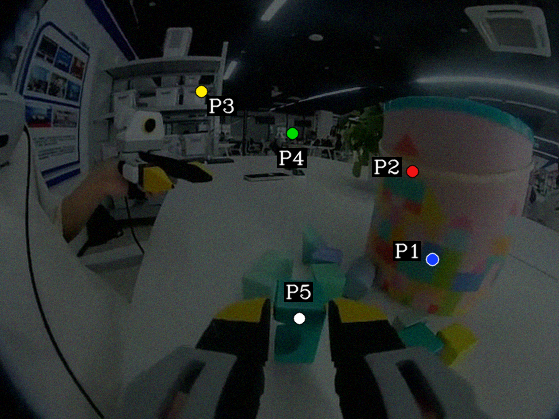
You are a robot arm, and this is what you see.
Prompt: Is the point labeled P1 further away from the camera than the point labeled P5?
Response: Yep.

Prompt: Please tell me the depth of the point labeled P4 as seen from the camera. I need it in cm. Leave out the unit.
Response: 594.2

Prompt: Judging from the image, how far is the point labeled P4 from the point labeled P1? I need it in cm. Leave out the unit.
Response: 622.9

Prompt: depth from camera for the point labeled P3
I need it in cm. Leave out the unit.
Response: 198.4

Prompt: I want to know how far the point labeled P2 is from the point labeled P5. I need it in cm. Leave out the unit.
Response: 14.9

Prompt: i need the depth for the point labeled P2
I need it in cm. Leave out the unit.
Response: 15.7

